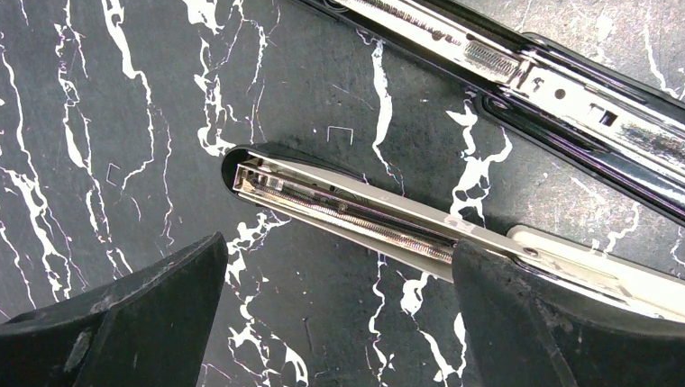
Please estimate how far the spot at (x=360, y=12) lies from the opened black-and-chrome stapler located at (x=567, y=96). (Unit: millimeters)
~83 millimeters
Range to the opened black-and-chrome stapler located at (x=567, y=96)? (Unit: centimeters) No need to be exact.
~14 centimeters
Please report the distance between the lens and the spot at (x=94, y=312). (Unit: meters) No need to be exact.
~0.08 meters
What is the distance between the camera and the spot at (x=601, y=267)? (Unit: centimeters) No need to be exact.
~17 centimeters
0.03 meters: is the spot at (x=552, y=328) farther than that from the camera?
yes
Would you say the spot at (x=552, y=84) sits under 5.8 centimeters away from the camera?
no
